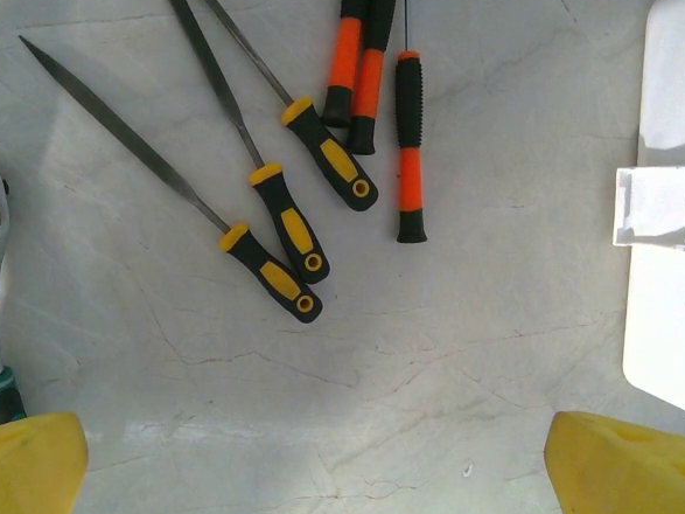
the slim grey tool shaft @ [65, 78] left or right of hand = Left.
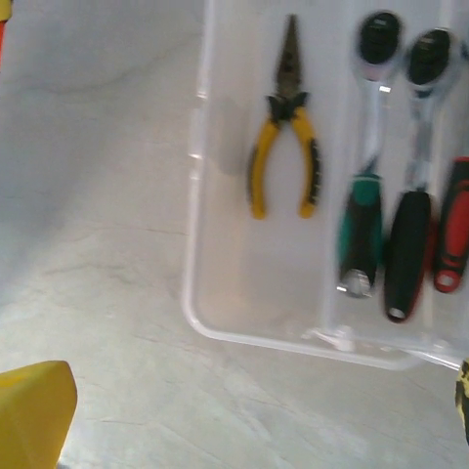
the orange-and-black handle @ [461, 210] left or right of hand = Right.
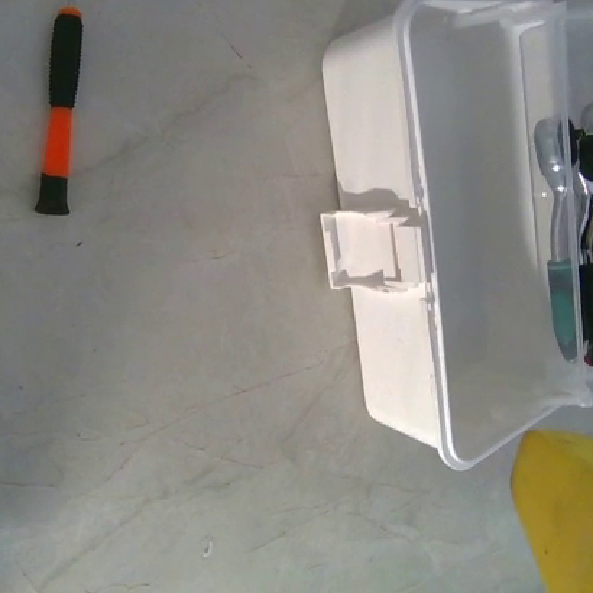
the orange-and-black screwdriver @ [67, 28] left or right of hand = Left.
